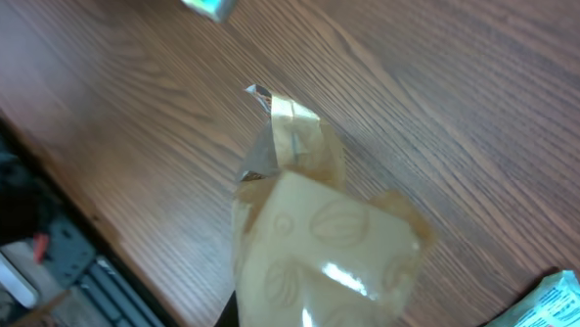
The surface at (451, 169) and the surface at (25, 128) are 51.8cm apart.
The surface at (251, 133) and the surface at (196, 210) are 10.9cm apart.
The surface at (204, 178) and the surface at (269, 46) are 16.1cm apart.
In this image, the depth of the surface at (25, 128) is roughly 40.9cm.
The distance from the camera to the surface at (204, 178) is 35.6cm.
The surface at (27, 185) lies at roughly 37.3cm from the camera.
